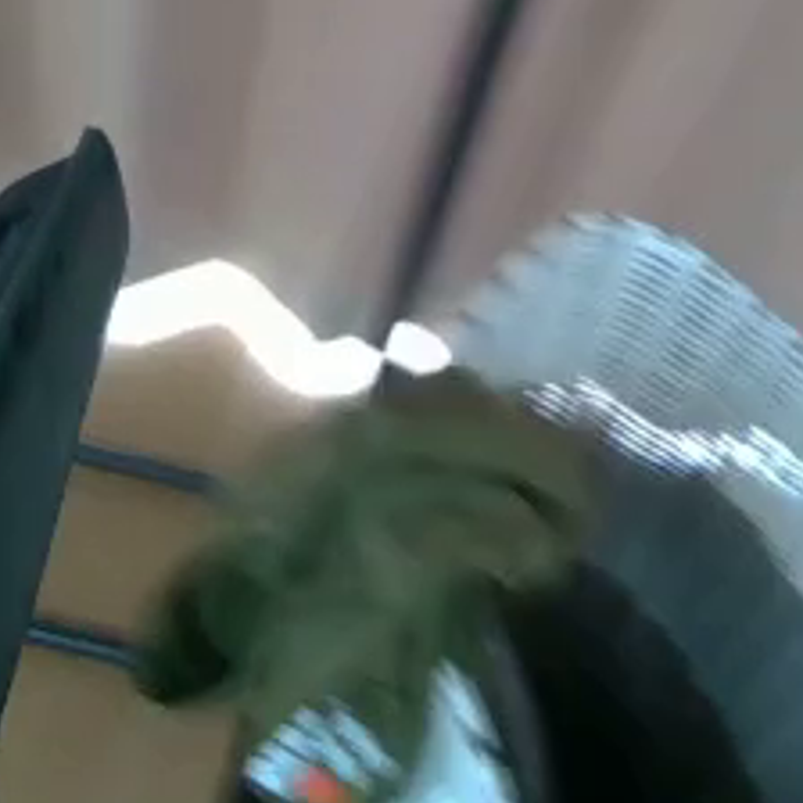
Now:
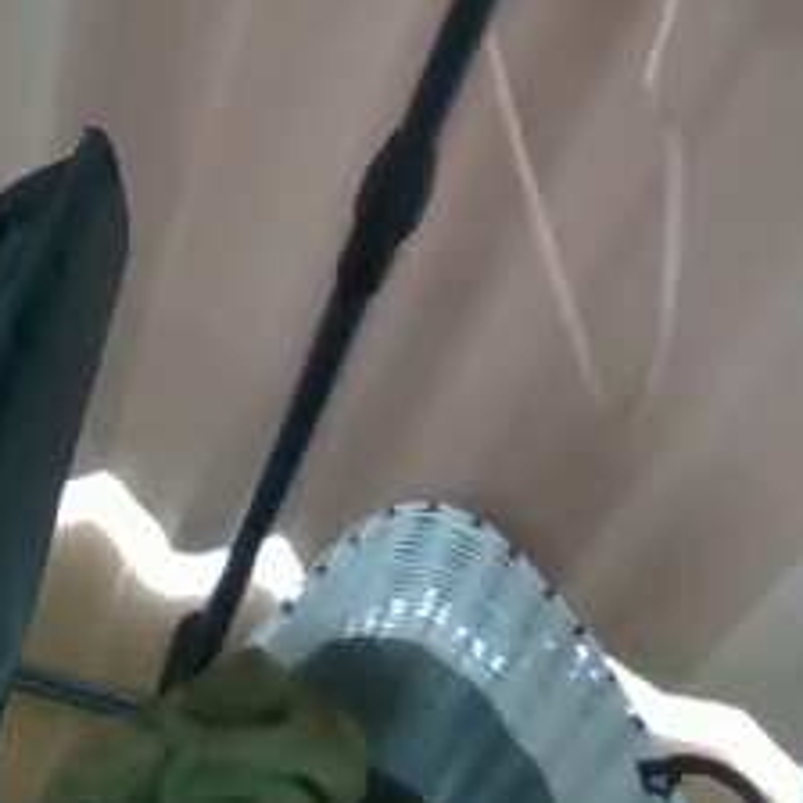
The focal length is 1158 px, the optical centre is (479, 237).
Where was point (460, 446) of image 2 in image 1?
[625, 198]
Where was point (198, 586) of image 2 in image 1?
[332, 385]
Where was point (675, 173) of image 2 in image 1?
out of view
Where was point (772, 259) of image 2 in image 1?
out of view
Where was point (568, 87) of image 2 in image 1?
out of view
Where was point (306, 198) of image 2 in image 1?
out of view
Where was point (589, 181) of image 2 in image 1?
out of view
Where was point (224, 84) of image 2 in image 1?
out of view
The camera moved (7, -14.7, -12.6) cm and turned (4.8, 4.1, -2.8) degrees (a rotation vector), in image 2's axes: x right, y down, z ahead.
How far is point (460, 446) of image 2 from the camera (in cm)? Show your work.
Match in image 1: (625, 198)
Lens distortion: small
With the camera's turn undone = (625, 198) rotated by (-4.8, -4.1, 2.8) degrees = (541, 300)
Disparity in y = 300 - 446 = -146 px
Pixels from centre = 300 - 237 = 63 px
Depth = (focal length × move down - pixels from centre × move ahead) / disparity = (1158 × (-14.7) - 63 × (-12.6)) / (-146) = (-17022.6 - (-793.8)) / (-146) = -16228.8 / (-146) = 111.2 cm
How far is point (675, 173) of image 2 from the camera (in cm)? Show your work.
Match in image 1: out of view, so can't triangulate
Depth ≈ 87.0 cm
